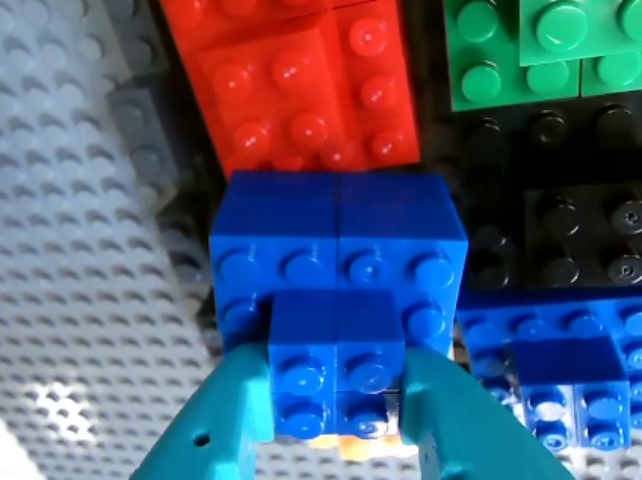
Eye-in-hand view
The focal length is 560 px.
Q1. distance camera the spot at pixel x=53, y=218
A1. 13.1 cm

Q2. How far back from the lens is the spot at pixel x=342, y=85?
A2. 7.8 cm

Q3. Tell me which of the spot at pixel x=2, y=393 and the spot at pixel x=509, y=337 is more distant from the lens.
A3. the spot at pixel x=2, y=393

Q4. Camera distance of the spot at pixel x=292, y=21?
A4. 7.4 cm

